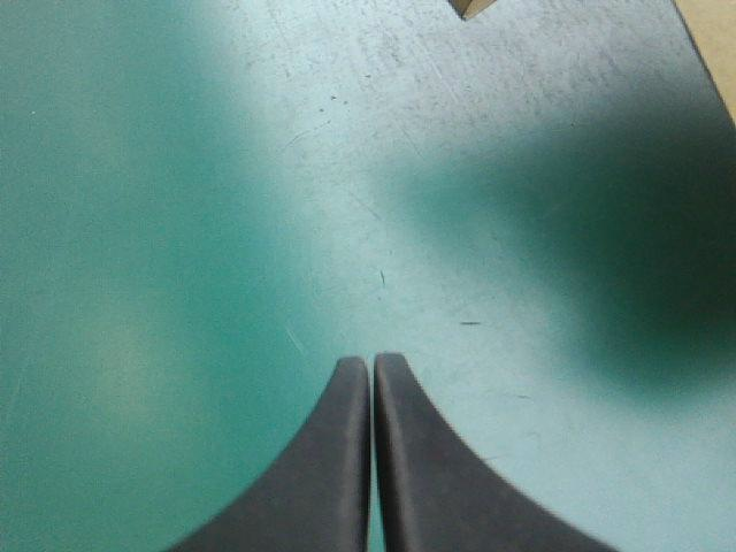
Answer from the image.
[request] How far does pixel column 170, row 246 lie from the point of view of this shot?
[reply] 327 mm
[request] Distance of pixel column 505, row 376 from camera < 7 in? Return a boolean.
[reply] False
